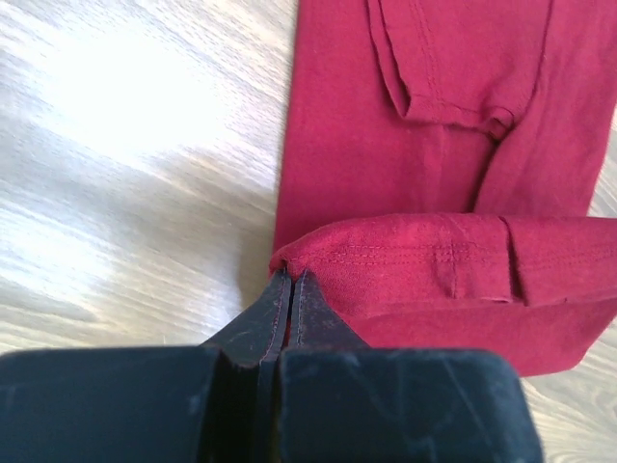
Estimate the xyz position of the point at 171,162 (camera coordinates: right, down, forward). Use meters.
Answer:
(-0.072, -0.038, 0.194)

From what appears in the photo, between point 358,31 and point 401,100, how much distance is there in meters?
0.045

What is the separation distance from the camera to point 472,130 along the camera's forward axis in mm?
242

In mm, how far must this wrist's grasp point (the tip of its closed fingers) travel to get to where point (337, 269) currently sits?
25

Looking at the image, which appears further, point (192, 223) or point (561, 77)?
point (561, 77)

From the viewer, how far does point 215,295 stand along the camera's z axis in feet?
0.705

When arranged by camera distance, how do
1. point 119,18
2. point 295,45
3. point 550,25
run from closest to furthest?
point 119,18
point 295,45
point 550,25

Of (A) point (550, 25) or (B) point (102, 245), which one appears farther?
(A) point (550, 25)

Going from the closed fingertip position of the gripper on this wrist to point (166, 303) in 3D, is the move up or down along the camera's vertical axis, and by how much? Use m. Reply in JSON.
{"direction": "down", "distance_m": 0.020}

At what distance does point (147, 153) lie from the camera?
0.621 ft

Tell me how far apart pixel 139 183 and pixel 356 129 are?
0.399 ft

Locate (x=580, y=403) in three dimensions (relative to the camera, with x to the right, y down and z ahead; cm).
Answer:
(25.4, 15.7, 35.1)

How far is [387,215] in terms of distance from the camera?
0.617ft

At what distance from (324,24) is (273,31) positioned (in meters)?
0.028

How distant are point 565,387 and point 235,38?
389 millimetres

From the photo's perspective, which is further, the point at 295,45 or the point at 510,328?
the point at 510,328

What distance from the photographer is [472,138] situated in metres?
0.244

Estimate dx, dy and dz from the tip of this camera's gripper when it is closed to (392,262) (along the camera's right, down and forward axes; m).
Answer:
(0.045, -0.004, 0.032)

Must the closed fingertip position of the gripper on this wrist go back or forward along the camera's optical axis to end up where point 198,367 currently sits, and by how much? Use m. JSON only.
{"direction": "back", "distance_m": 0.115}

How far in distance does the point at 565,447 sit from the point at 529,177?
0.275m

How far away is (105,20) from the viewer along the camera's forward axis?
0.173m

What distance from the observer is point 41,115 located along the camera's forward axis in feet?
0.562

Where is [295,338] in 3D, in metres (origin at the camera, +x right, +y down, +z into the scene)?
(-0.003, 0.022, 0.082)

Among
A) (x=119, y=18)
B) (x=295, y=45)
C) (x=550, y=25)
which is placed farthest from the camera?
(x=550, y=25)

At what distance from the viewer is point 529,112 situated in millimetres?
240

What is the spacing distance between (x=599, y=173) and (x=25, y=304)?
0.387 meters

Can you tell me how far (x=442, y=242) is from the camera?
0.189 meters
